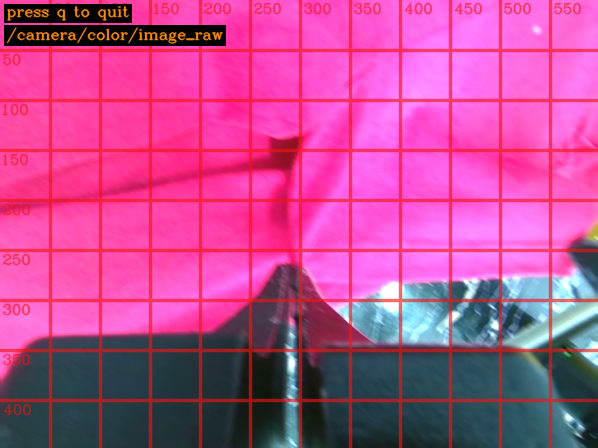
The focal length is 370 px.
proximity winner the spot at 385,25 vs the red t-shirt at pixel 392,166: spot at 385,25
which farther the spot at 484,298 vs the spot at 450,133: spot at 484,298
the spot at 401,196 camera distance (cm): 16.4
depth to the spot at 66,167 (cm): 11.1
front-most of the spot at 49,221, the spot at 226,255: spot at 49,221
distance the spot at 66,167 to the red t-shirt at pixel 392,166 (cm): 12.1
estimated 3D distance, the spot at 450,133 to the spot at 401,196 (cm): 3.8
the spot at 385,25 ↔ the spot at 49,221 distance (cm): 12.5
